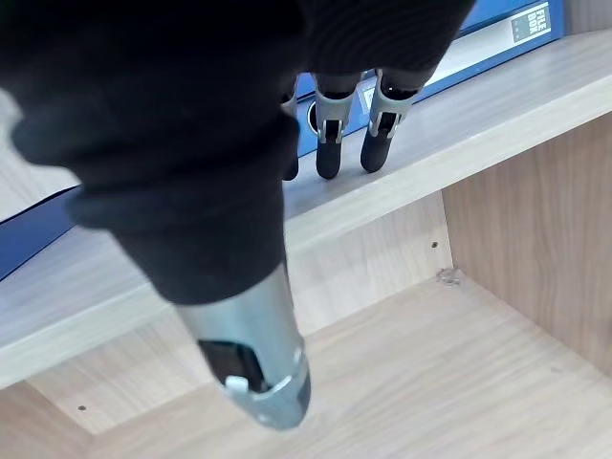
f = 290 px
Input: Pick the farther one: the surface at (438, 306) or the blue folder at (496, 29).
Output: The surface at (438, 306)
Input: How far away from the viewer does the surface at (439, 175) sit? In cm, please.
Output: 13.8 cm
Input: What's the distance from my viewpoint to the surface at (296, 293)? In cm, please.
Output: 40.6 cm
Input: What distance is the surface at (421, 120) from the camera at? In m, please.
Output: 0.189 m
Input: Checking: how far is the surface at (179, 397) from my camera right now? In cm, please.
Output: 43.3 cm
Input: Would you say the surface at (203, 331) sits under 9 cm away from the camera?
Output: Yes
